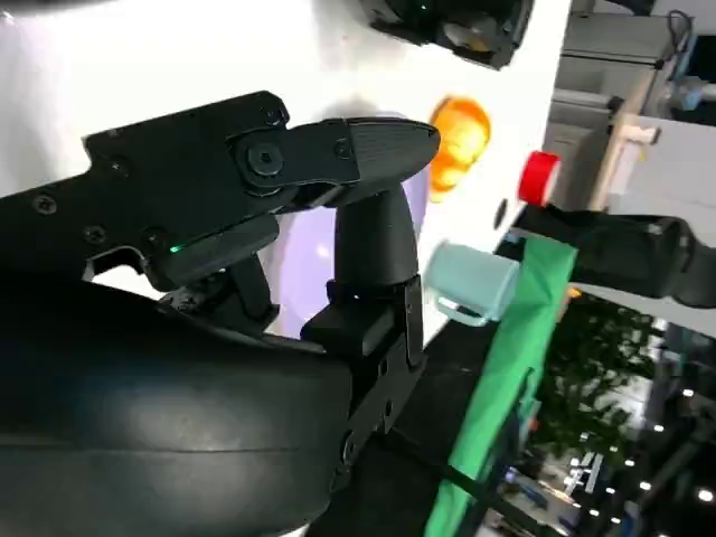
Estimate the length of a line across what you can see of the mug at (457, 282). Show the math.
True size ≈ 11.0 cm
Endpoints: (426, 273), (511, 298)
Size in pixels = √((511 - 426)² + (298 - 273)²) = 89 px
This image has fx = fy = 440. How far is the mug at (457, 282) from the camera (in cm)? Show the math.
Depth = focal length · true size / size in pixels = 440 · 11.0 / 89 = 54.4 cm
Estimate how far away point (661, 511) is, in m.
4.305
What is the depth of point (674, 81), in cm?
218.2
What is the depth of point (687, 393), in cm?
457.4
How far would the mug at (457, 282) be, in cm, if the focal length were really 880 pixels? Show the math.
Depth = focal length · true size / size in pixels = 880 · 11.0 / 89 = 108.8 cm
